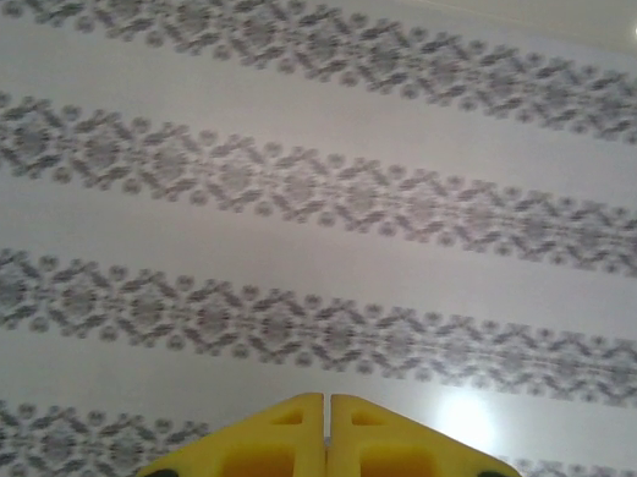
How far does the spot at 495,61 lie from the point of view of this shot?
I'd estimate 47 cm.

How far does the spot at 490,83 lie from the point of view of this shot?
I'd estimate 47 cm.

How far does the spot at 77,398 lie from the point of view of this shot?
I'd estimate 43 cm.

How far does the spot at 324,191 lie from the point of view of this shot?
I'd estimate 45 cm.

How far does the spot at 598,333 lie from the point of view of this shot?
I'd estimate 48 cm.

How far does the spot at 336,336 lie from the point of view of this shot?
I'd estimate 46 cm.

